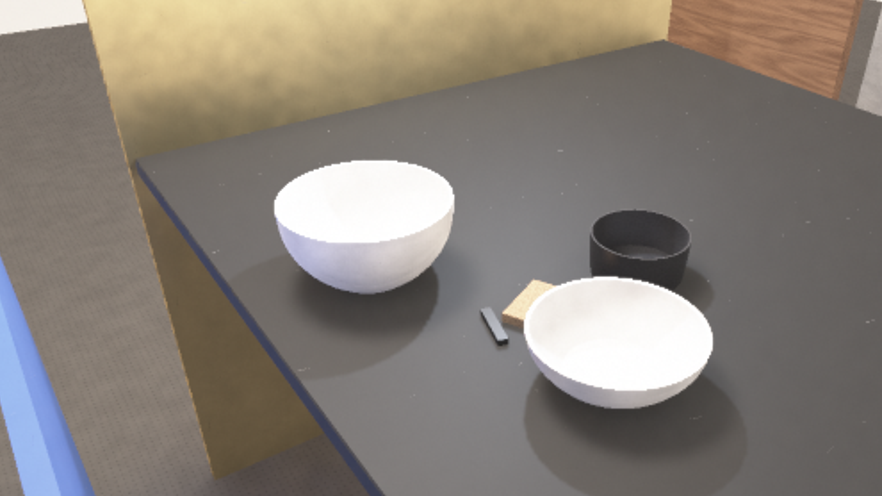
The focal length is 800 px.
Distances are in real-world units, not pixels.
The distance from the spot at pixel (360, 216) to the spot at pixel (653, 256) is 391mm.
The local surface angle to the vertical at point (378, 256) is 5°.
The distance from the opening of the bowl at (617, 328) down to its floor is 56mm.
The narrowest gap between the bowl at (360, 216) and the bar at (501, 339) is 83mm.
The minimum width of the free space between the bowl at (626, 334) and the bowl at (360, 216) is 149mm.
